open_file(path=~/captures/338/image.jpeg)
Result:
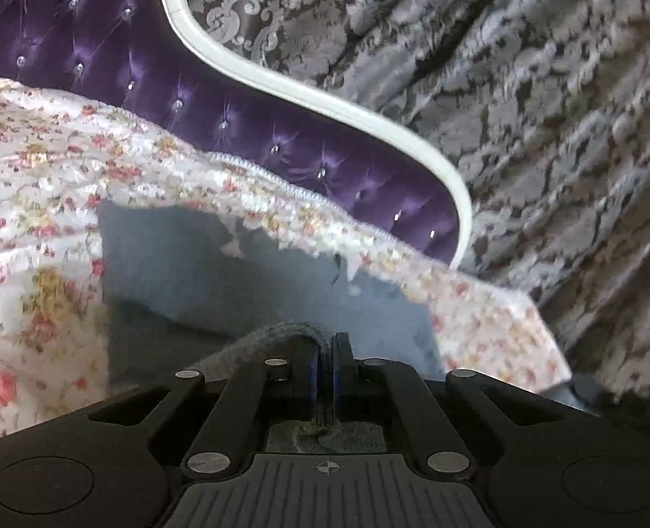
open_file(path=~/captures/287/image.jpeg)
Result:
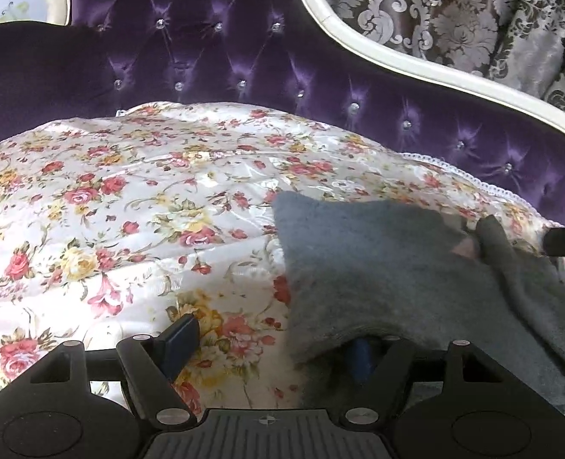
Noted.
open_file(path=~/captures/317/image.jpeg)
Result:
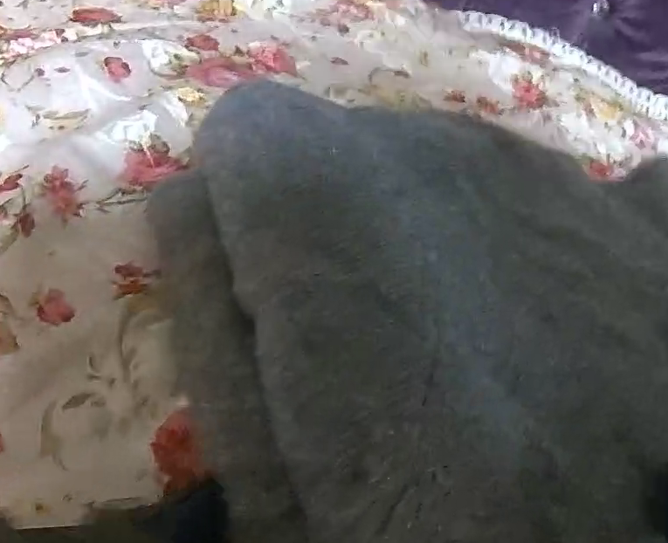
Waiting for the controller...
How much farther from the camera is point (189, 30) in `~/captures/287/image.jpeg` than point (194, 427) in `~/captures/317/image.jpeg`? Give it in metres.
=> 0.294
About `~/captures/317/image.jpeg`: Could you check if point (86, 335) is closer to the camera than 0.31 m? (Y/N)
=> Y
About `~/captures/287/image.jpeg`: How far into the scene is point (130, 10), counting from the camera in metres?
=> 0.391
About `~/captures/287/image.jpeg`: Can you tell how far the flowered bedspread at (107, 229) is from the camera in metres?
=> 0.188
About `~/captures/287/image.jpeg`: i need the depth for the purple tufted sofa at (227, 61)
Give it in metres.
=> 0.476
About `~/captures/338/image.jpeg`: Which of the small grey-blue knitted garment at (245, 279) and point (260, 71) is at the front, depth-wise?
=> small grey-blue knitted garment at (245, 279)
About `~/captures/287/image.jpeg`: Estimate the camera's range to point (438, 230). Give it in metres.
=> 0.241
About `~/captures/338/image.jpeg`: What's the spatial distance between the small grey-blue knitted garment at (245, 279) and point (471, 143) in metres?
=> 0.593
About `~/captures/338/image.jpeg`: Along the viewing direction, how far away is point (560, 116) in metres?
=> 0.741
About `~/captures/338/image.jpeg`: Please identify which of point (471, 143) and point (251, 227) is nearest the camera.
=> point (251, 227)
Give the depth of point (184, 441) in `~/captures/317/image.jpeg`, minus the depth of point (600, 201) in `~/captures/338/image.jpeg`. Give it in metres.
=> -0.626
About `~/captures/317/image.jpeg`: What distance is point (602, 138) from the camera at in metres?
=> 0.343
